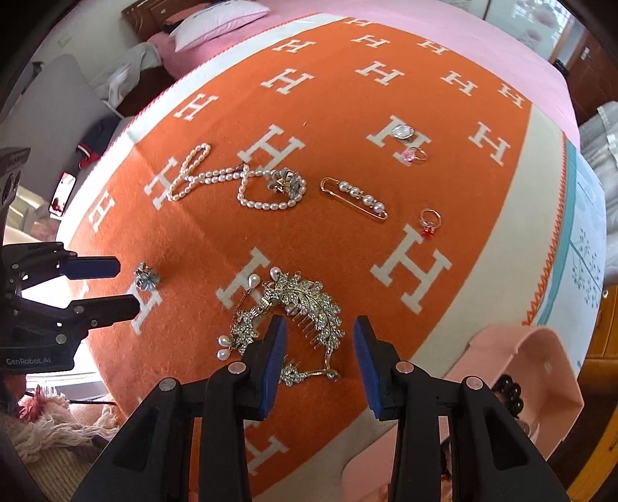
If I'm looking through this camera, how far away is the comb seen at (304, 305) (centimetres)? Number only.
14.9

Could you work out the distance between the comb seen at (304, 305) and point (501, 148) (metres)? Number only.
0.254

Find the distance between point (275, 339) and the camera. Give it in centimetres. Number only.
9.8

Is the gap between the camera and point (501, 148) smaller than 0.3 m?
Yes

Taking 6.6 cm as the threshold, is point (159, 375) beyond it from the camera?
Yes

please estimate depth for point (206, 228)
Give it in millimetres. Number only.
172

